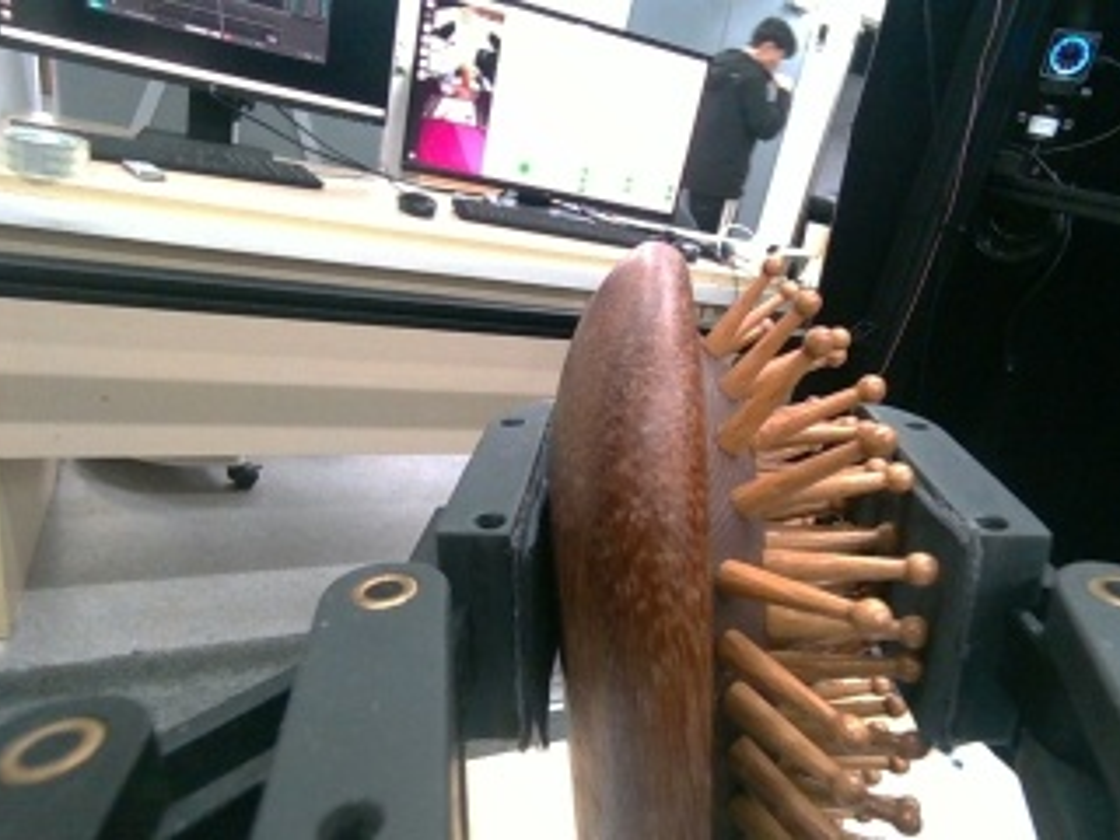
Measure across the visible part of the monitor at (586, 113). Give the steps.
True size ≈ 60.4 cm
Edges: (413, 77), (690, 136)
Size in pixels = √((690 - 413)² + (136 - 77)²) = 283 px
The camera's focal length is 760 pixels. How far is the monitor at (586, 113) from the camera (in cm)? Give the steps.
Depth = focal length × true size / size in pixels = 760 × 60.4 / 283 = 162.2 cm
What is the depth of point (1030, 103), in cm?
121.3
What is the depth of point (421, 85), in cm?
147.1
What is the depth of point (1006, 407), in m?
1.38
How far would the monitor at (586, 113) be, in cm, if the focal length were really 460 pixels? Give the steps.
Depth = focal length × true size / size in pixels = 460 × 60.4 / 283 = 98.2 cm
